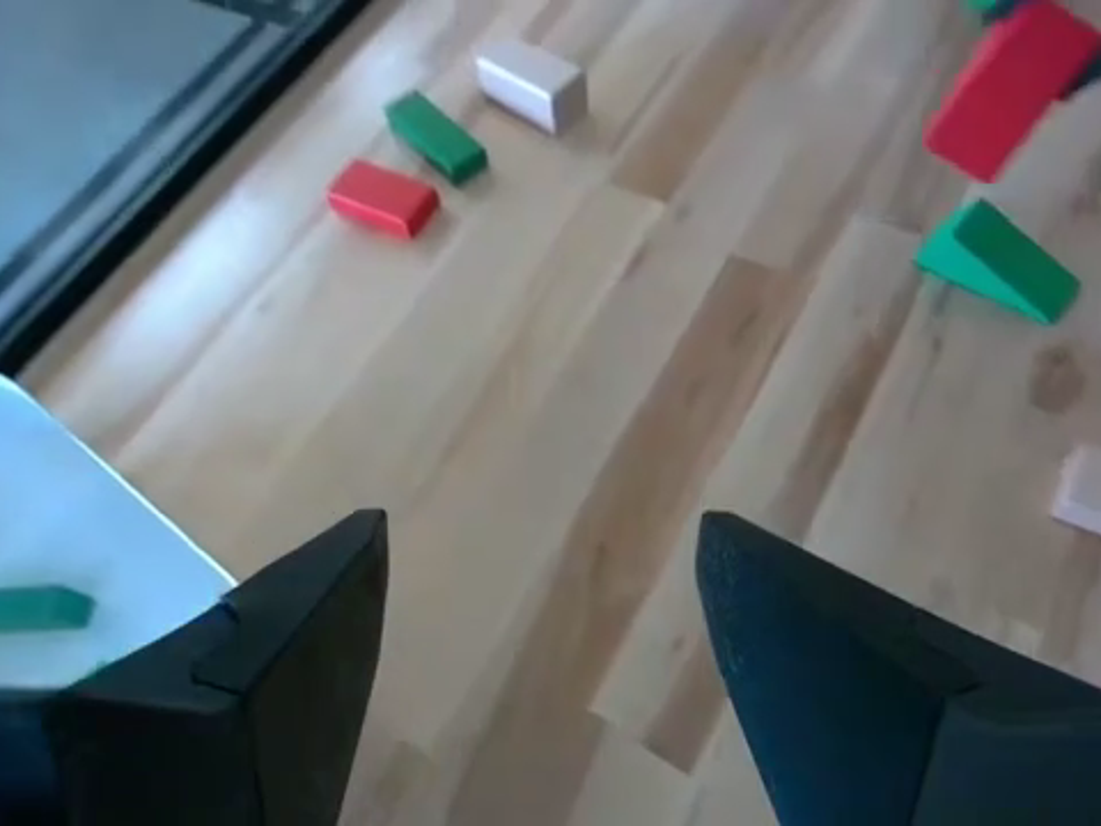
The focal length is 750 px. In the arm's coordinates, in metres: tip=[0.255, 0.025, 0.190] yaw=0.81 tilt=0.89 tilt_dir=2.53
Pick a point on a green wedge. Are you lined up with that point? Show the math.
Green wedge: at (1001, 260)
Going straight down, the gripper lands at: (607, 733)
Error right in the image ≈ 0.193 m
Error up in the image ≈ 0.192 m
Image right, in the arm's axes = (cos(yaw), sin(yaw)) = (cos(0.81), sin(0.81)) = (0.689, 0.724)
Image up, in the arm's axes = (-sin(yaw), cos(yaw)) = (-0.724, 0.689)
Move = error right * image right + error up * image up = 0.193 * (0.689, 0.724) + 0.192 * (-0.724, 0.689) = (-0.006, 0.272) m
Goal = tip + move = (0.255, 0.025) + (-0.006, 0.272) = (0.249, 0.297) m
Length of the move = sqrt((-0.006)^2 + 0.272^2) = 0.272 m
Lined up (within 0.02 m)? 0.272 >= 0.02, so no
